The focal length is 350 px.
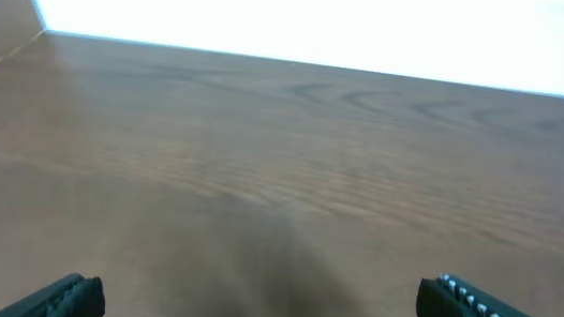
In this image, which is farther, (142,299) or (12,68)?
(12,68)

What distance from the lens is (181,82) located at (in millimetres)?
577

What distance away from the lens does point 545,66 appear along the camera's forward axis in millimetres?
611

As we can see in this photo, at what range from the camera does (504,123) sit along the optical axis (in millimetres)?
563

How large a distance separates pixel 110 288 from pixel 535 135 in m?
0.612

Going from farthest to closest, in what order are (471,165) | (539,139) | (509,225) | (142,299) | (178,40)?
(178,40) → (539,139) → (471,165) → (509,225) → (142,299)

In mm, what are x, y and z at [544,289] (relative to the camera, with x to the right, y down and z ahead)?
(262, 132, 356)

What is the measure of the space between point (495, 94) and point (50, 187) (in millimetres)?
697

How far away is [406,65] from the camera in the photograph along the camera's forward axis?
25.21 inches

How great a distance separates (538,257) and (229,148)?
14.87 inches

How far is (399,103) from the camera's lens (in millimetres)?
582

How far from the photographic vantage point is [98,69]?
1.941 feet

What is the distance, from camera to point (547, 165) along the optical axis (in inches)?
19.60

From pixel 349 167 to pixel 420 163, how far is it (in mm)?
101

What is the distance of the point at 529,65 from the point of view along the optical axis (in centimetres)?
61.2

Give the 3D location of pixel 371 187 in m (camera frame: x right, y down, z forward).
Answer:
(0.110, 0.037, 0.438)

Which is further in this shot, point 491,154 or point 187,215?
point 491,154

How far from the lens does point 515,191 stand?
45.6 cm

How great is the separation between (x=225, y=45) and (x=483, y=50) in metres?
0.448

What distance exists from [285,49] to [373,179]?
0.322m

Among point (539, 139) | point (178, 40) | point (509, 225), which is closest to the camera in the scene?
point (509, 225)

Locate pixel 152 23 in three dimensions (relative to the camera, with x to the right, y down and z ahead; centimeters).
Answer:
(-24.3, -25.4, 64.9)

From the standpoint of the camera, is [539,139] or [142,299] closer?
[142,299]
